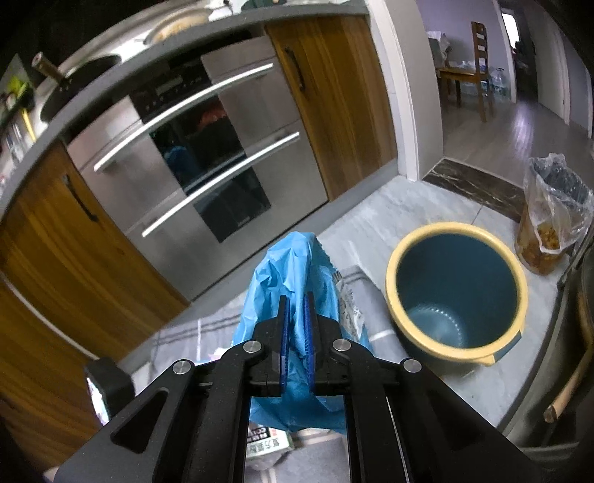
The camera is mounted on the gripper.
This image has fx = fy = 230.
Q1. Please tell me the depth of the point at x=339, y=203 as seen from the camera.
Options: 229.3 centimetres | 51.0 centimetres | 138.9 centimetres | 84.1 centimetres
A1. 84.1 centimetres

Q2. What's the distance to the blue plastic bag located at x=293, y=271 from the camera position?
Options: 20.7 centimetres | 12.4 centimetres
A2. 12.4 centimetres

Q3. I'd like the distance from the camera to the steel oven located at x=193, y=156.
Options: 11.2 centimetres | 23.3 centimetres | 5.3 centimetres | 48.8 centimetres
A3. 48.8 centimetres

Q4. Need to know the nearer one: the point at x=209, y=269 or the blue bin located at x=457, y=294.
Options: the blue bin located at x=457, y=294 | the point at x=209, y=269
A4. the blue bin located at x=457, y=294

Q5. Distance of the point at x=284, y=317 from camera < 4.1 centimetres?
Options: No | Yes
A5. No

Q6. Depth estimate for the point at x=338, y=393, please.
Options: 6.5 centimetres | 15.4 centimetres | 10.0 centimetres | 23.7 centimetres
A6. 6.5 centimetres

Q7. Distance to the point at x=432, y=95 exceeds distance to the point at x=420, y=266 by how much?
Options: 14.7 centimetres | 29.7 centimetres
A7. 29.7 centimetres

Q8. Please tell me the depth of the point at x=426, y=303 as seen from the camera.
Options: 23.5 centimetres | 49.3 centimetres
A8. 49.3 centimetres

